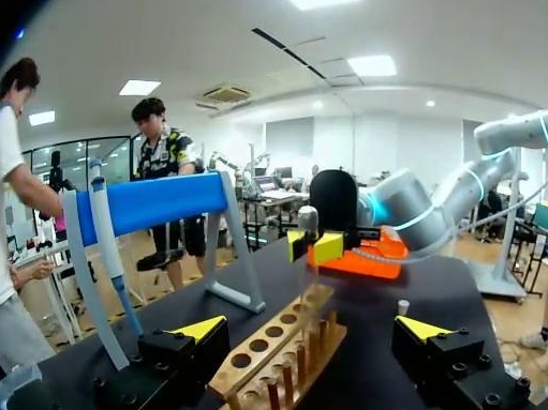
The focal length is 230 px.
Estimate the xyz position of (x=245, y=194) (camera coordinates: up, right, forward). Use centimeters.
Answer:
(11.5, -30.4, 238.6)

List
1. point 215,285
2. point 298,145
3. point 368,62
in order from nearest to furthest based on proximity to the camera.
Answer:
point 215,285 → point 368,62 → point 298,145

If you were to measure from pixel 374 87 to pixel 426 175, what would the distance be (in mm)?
2395

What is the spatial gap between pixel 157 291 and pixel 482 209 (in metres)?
5.368

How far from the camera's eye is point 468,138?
141.23 inches

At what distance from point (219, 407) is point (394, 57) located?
3403mm

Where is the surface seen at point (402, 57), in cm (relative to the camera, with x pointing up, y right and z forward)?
(201.8, 152.7, 215.4)

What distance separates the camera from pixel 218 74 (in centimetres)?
306.0

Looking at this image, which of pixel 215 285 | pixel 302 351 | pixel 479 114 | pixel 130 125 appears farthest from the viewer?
pixel 130 125

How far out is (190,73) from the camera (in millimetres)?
2852

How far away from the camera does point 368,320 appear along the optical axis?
0.354 meters

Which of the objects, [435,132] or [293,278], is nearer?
[293,278]

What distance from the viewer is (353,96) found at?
151.68 inches

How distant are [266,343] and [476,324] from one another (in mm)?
407

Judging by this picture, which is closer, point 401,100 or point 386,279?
point 386,279

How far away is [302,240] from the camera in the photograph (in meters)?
0.226

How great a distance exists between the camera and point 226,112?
16.023ft

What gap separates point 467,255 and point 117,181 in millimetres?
7181

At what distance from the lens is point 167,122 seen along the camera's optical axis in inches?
170.77

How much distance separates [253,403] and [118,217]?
28.7cm

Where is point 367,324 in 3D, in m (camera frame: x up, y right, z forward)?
(-0.214, 0.164, 0.343)

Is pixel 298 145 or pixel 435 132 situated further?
pixel 298 145

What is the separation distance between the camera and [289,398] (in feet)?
0.628
